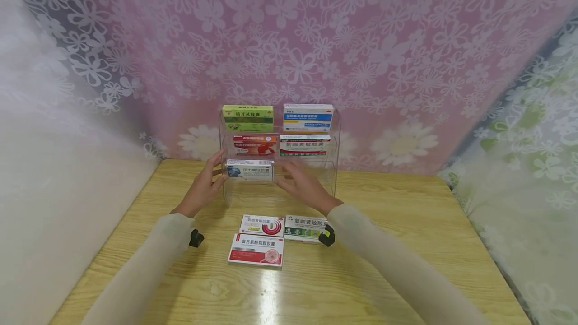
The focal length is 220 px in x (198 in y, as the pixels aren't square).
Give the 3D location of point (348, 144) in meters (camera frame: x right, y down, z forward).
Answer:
(0.206, -0.062, 0.684)

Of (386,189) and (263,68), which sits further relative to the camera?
(386,189)

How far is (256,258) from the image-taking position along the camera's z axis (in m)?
0.524

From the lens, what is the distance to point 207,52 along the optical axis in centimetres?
46.1

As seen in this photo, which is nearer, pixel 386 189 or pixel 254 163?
pixel 254 163

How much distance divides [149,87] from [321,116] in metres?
0.450

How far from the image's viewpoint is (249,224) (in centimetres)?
59.6

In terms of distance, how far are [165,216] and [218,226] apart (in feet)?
0.568

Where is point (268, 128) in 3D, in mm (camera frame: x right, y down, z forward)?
(-41, -102, 578)

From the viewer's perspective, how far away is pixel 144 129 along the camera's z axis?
25.78 inches

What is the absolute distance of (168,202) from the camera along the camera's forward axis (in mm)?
665

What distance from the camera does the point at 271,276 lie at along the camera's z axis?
1.672ft

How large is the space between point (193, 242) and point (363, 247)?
1.167ft

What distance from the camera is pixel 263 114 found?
0.546 m

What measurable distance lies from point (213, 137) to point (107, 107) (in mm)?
274

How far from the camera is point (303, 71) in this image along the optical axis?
1.630 ft

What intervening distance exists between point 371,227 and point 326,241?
0.349 ft

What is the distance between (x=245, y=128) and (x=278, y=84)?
150 mm

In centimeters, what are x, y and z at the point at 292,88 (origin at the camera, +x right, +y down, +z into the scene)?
(2.2, -20.1, 53.0)

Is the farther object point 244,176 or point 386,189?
point 386,189

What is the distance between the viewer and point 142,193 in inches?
26.47
